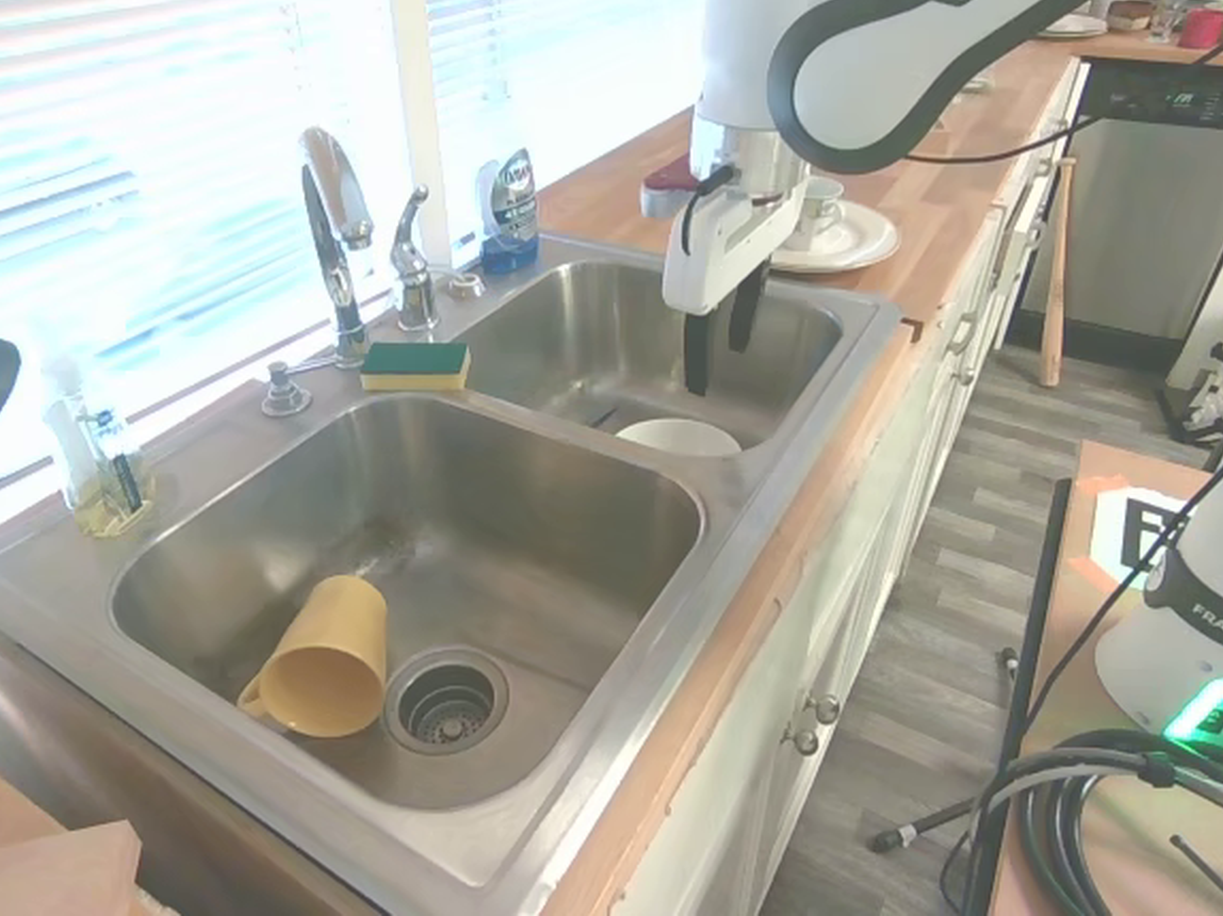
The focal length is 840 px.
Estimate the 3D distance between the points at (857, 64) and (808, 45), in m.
0.03
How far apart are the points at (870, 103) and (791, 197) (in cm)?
24.9
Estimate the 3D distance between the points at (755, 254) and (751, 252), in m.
0.01
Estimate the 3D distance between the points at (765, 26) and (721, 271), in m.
0.17
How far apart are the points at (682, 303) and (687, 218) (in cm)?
6.7
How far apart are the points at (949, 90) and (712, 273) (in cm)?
20.0
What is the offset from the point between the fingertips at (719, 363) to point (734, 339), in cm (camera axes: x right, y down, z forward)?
1.9, -2.3, 2.7
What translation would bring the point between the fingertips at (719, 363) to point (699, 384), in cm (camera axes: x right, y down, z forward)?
-2.3, 2.0, -3.8
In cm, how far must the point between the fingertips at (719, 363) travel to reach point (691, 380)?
4.9
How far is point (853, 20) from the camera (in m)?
0.47
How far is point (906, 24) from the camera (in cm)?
45.7
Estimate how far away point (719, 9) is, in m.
0.57
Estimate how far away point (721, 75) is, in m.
0.59
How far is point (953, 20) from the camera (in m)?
0.45
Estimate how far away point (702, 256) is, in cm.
60.2
